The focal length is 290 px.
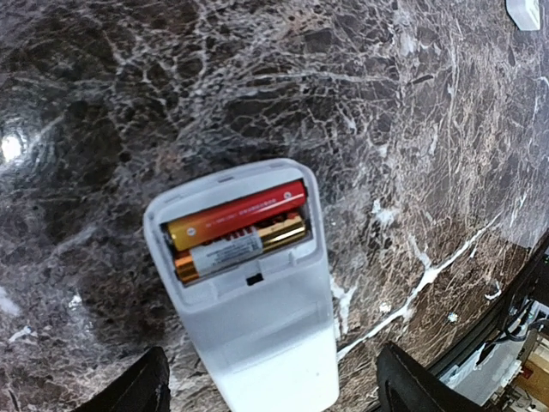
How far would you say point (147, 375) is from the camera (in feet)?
0.243

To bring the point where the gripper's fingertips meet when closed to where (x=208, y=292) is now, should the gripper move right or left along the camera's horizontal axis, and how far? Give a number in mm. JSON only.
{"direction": "left", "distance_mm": 20}

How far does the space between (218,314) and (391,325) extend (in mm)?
122

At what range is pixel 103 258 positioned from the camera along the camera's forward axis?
85 mm

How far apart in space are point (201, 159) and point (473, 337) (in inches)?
12.87

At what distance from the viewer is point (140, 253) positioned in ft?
0.294

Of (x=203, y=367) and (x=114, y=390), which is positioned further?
(x=203, y=367)

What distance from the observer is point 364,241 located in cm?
12.7

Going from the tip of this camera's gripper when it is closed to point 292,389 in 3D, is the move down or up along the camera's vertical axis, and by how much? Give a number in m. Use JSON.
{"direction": "down", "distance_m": 0.024}

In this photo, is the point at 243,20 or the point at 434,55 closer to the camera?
the point at 243,20

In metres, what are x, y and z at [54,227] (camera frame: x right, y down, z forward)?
(-0.067, 0.006, 0.076)

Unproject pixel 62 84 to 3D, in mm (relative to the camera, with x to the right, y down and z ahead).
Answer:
(-60, -36, 66)

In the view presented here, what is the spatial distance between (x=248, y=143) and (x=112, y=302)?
0.237 feet

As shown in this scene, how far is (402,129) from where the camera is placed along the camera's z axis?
0.119 metres

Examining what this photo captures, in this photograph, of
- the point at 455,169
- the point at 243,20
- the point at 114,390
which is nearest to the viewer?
the point at 114,390

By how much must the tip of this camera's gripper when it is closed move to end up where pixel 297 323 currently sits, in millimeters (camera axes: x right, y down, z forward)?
(8, -13, 7)

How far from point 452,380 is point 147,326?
0.328 meters

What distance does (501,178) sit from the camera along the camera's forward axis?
17.4 centimetres

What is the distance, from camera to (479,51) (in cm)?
13.0

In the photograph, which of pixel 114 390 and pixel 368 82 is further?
pixel 368 82

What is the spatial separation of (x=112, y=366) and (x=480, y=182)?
0.229 meters

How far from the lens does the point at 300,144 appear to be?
0.333 feet

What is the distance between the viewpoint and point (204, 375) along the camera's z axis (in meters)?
0.114

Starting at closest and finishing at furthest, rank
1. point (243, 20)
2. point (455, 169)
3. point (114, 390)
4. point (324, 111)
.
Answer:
point (114, 390)
point (243, 20)
point (324, 111)
point (455, 169)

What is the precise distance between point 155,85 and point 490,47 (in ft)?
0.656

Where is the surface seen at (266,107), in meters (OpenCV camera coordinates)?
(0.000, -0.032, 0.093)

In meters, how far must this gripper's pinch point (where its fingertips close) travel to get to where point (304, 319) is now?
0.019
